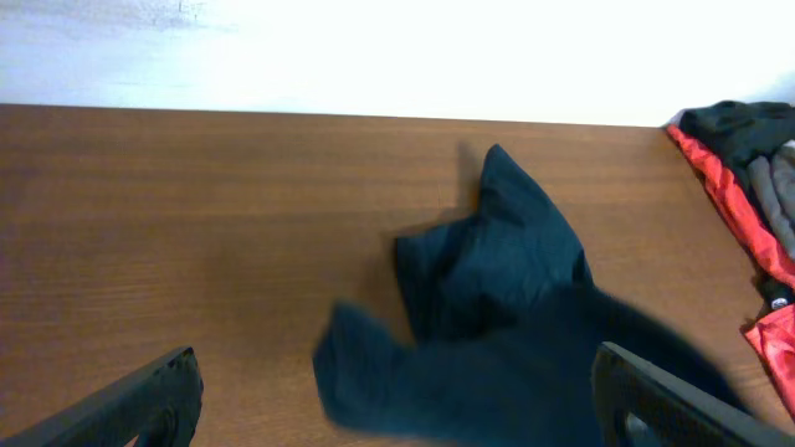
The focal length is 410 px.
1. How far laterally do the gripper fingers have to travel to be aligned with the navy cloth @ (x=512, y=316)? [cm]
Right by 12.3 cm
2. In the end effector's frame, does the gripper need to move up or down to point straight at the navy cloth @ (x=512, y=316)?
Down
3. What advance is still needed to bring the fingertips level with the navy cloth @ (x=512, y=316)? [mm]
277 mm
